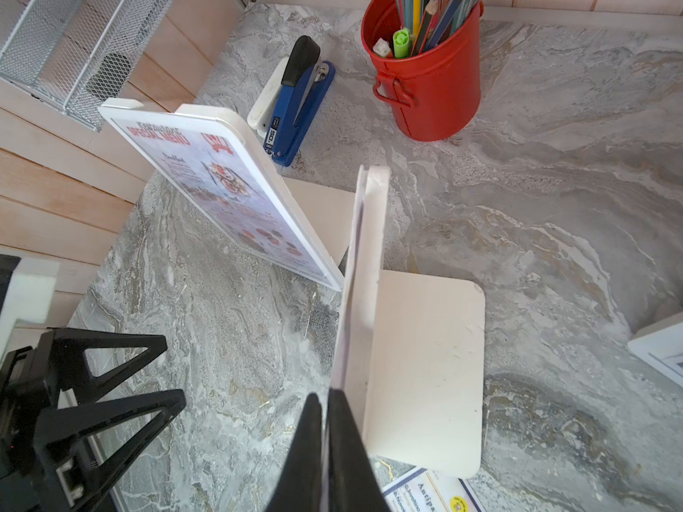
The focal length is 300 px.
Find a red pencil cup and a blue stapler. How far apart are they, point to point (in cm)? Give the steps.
Red pencil cup: pixel (431, 84), depth ≈ 26.3 cm
Blue stapler: pixel (307, 78), depth ≈ 40.4 cm
Offset across the image ≈ 13.8 cm
Depth offset = 40.4 - 26.3 = 14.1 cm
Total distance = sqrt(offset across the image^2 + depth offset^2) = sqrt(13.8^2 + 14.1^2) = 19.7 cm
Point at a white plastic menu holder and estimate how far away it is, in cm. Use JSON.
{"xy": [286, 218], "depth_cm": 23.3}
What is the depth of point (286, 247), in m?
0.298
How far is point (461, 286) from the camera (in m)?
0.283
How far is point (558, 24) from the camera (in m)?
0.308
